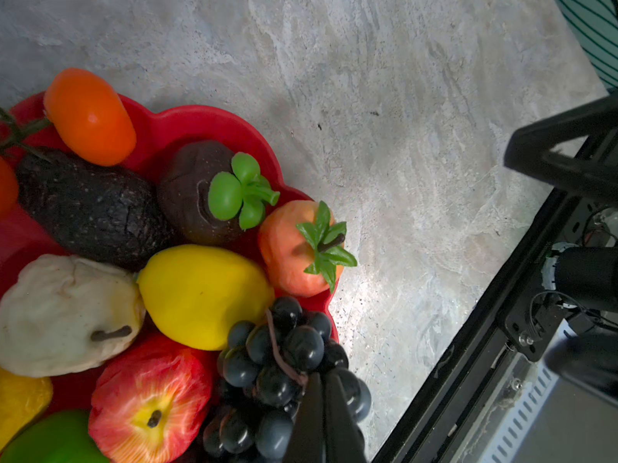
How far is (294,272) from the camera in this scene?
0.156 m

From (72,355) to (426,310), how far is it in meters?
0.271

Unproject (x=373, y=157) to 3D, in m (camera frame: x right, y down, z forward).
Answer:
(0.063, -0.067, 0.250)

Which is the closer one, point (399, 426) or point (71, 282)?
point (71, 282)

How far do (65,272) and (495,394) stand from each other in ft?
1.267

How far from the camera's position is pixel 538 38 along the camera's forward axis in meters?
0.316

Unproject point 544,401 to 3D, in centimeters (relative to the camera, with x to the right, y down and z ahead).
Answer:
(27.4, 18.5, 28.5)

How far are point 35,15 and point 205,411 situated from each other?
0.282 metres

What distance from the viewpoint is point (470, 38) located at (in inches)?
11.42

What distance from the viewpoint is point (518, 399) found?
0.907ft

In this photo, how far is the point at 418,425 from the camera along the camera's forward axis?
0.249m

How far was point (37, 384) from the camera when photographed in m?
0.145

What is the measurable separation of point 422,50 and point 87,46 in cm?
29.7

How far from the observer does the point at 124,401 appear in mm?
139

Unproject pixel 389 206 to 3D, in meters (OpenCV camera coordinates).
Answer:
(0.080, -0.023, 0.253)

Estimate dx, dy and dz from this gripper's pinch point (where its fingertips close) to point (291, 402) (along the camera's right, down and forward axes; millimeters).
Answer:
(-13, 26, 31)

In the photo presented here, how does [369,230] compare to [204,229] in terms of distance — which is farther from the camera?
[369,230]

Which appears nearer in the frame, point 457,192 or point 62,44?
point 62,44

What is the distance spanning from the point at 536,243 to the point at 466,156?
13.2cm

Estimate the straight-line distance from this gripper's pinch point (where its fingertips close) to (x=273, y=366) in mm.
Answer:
41

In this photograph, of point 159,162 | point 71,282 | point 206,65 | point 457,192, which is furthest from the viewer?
point 457,192

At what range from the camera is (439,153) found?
0.270 metres

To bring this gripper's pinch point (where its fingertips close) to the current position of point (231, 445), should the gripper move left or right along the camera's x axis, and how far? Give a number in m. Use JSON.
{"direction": "left", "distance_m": 0.043}

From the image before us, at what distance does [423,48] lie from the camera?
0.273 m

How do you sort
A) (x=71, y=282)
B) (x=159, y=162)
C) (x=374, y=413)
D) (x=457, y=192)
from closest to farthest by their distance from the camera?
(x=71, y=282), (x=159, y=162), (x=374, y=413), (x=457, y=192)

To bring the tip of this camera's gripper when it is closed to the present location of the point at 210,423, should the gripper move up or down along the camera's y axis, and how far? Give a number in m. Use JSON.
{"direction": "down", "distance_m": 0.050}

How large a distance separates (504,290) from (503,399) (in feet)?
0.365
